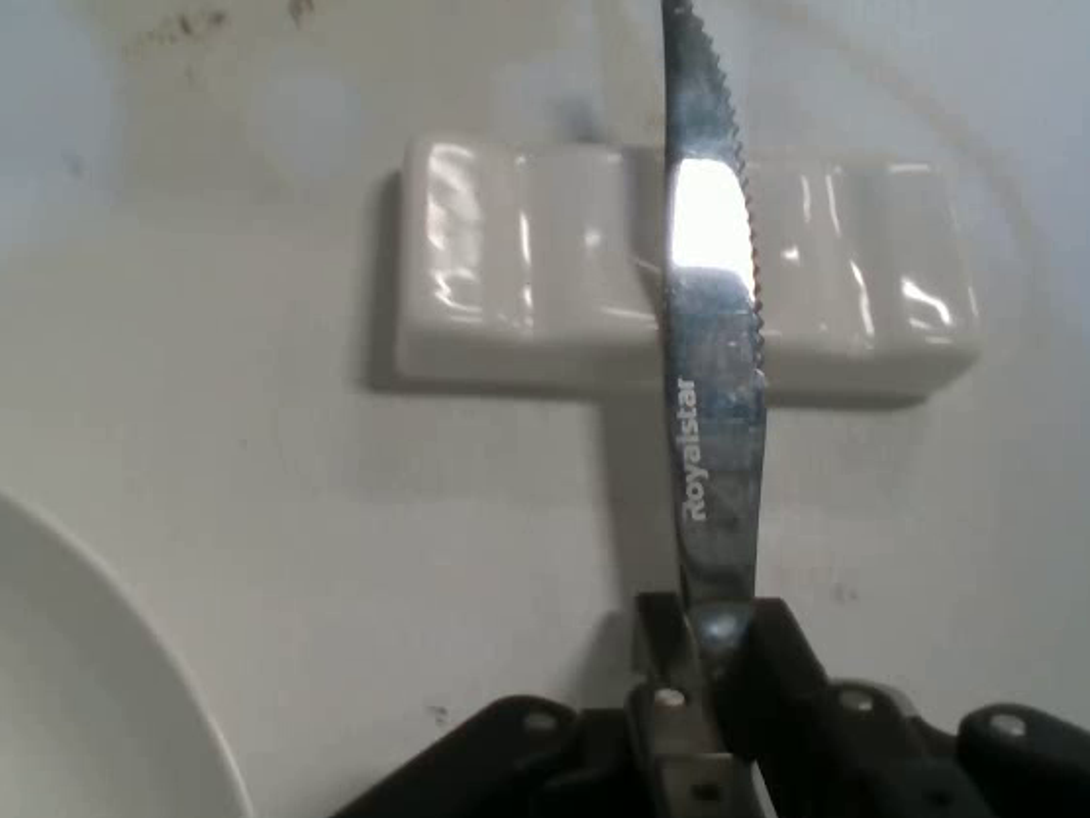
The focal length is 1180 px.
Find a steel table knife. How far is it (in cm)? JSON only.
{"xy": [708, 375], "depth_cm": 19.5}
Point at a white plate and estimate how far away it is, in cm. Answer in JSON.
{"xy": [10, 707], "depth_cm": 18.2}
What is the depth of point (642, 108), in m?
0.24
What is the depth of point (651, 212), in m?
0.21
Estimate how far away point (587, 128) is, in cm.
23.5
